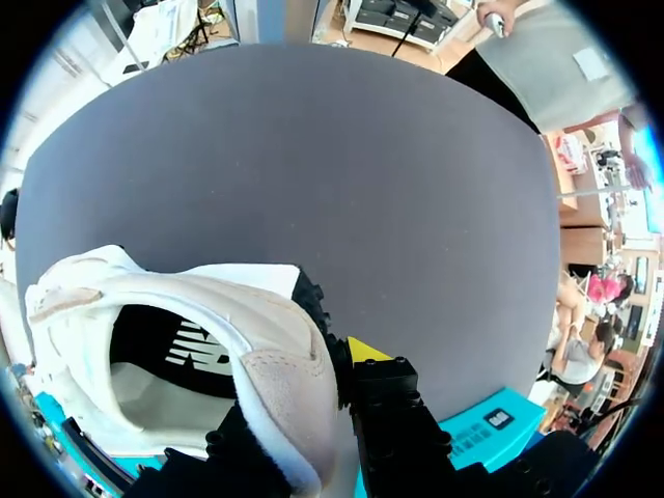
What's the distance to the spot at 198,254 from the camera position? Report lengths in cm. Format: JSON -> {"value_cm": 20.9}
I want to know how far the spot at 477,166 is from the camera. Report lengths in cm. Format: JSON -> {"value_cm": 27.5}
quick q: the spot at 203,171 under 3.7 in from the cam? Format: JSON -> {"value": false}
